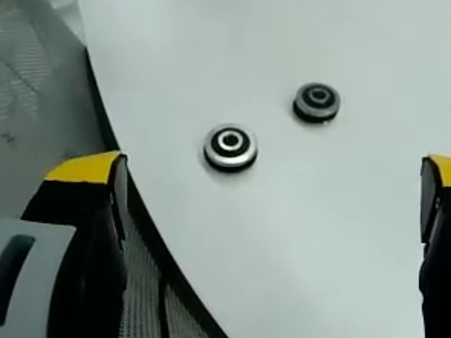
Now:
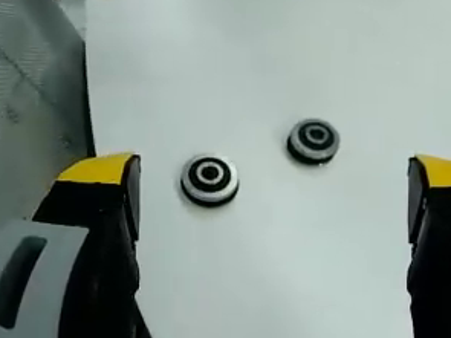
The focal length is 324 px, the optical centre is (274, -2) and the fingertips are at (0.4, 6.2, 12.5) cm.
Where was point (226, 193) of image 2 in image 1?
[246, 158]
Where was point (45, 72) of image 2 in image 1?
[50, 77]
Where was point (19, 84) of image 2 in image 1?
[26, 90]
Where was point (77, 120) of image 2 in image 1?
[90, 115]
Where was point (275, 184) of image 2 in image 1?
[288, 145]
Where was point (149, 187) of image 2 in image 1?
[173, 161]
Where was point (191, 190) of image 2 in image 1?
[214, 157]
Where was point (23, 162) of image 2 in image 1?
[46, 162]
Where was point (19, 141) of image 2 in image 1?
[39, 143]
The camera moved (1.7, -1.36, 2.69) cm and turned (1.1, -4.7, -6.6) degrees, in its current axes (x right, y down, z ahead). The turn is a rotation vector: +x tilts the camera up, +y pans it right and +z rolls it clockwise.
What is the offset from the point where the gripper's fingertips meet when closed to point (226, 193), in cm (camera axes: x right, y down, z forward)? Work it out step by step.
Same point in image 1: (246, 158)
Lens distortion: too large to triangulate
Estimated depth ~ 19.6 cm
Right of the camera ~ -3.4 cm
Down from the camera ~ 13.6 cm
From the fingertips = (right, down, depth) - fingertips = (-3.4, 13.6, 19.6) - (0.4, 6.2, 12.5) = (-3.8, 7.4, 7.1) cm
Would the fingertips close on that exact spot? no
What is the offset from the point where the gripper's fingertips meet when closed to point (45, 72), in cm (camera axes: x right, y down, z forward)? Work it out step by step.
Same point in image 1: (50, 77)
Lens distortion: too large to triangulate
Estimated depth ~ 25.4 cm
Right of the camera ~ -22.5 cm
Down from the camera ~ 7.2 cm
From the fingertips = (right, down, depth) - fingertips = (-22.5, 7.2, 25.4) - (0.4, 6.2, 12.5) = (-22.9, 1.0, 12.9) cm
Would the fingertips close on that exact spot? no
